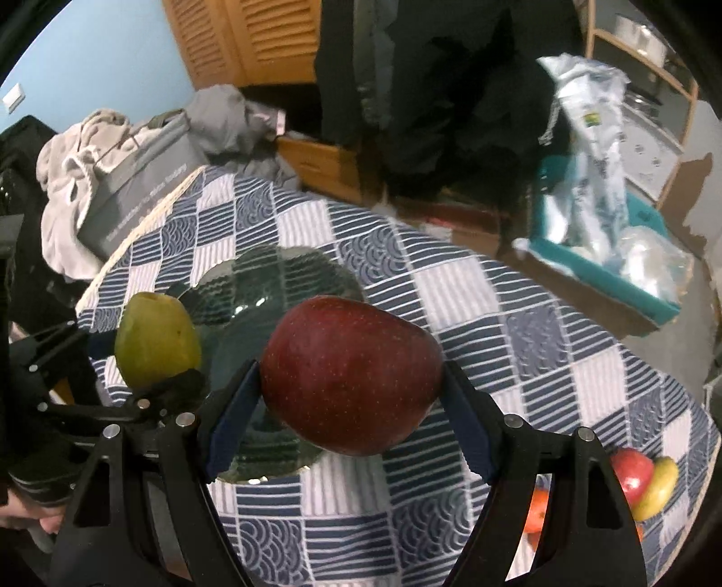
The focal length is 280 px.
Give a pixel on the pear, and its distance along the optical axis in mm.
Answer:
(156,343), 130 mm

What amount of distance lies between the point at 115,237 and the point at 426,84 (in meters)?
0.628

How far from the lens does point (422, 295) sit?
0.273 m

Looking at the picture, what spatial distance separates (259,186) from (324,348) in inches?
15.18

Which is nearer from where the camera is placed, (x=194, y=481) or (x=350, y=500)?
(x=194, y=481)

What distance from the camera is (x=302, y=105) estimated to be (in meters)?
0.776

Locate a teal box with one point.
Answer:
(600, 253)

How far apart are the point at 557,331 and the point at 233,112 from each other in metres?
0.843

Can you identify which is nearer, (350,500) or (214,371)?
(350,500)

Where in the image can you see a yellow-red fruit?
(659, 488)

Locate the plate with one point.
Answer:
(271,280)

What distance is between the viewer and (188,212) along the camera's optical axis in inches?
16.06

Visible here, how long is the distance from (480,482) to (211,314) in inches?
13.62

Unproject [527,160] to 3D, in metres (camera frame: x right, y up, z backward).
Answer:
(0.323, 0.237, -0.387)

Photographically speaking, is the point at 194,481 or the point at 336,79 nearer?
the point at 194,481

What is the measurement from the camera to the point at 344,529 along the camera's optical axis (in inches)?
6.34

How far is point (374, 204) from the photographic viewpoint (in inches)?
34.13

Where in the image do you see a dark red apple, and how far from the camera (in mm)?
(350, 375), 87 mm

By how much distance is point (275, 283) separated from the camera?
326mm

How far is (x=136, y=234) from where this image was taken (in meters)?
0.404

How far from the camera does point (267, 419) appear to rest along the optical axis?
241 millimetres

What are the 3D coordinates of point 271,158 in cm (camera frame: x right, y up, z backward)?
(-25.3, 43.7, -81.5)

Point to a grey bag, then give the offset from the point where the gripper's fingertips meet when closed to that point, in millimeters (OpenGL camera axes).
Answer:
(140, 190), offset (-417, 239, -284)
